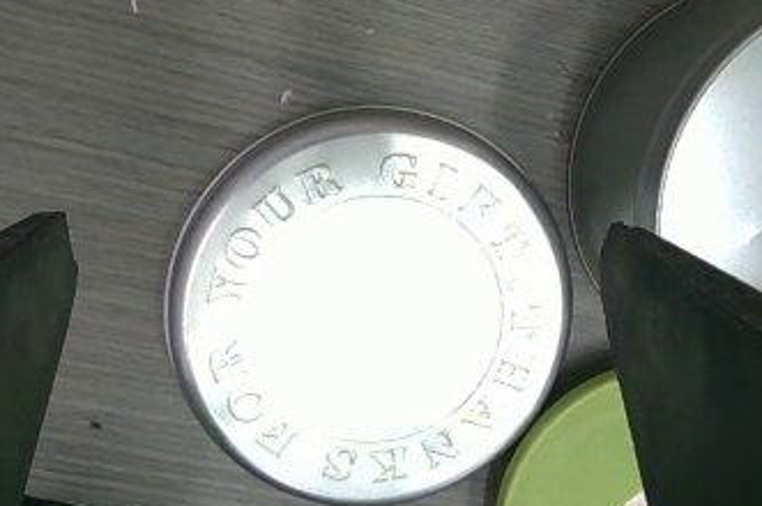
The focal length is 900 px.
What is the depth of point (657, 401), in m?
0.123
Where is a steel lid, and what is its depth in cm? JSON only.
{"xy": [367, 304], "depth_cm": 28.8}
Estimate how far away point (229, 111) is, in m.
0.290
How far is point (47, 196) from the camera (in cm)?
28.5
